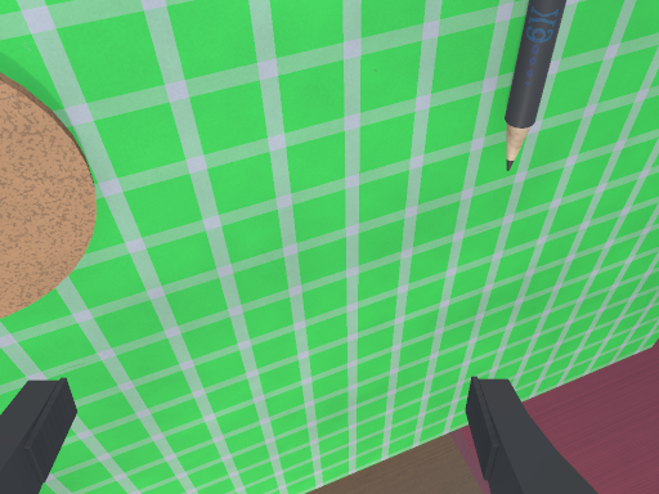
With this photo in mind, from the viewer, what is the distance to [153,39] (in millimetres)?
151

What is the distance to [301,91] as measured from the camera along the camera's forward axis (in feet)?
0.590

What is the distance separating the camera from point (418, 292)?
292mm

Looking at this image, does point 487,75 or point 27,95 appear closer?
point 27,95

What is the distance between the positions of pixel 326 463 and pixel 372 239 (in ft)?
0.744

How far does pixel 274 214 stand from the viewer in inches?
8.39

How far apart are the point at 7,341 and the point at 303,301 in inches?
4.61

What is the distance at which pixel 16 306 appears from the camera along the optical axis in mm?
192

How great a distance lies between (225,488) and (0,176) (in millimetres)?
278

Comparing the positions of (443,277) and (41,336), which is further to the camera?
(443,277)

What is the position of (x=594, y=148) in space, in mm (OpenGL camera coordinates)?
(121, 45, -261)

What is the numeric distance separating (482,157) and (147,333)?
15.5 centimetres

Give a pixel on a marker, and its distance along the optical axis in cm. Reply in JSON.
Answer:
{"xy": [530, 70], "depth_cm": 19.7}

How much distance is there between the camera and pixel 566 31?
20.5 centimetres

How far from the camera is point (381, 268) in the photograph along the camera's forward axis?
264 millimetres

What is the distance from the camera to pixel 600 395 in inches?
60.40

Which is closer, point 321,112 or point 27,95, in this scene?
point 27,95

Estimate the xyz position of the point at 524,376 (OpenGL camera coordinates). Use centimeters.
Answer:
(14.9, -9.9, -43.7)
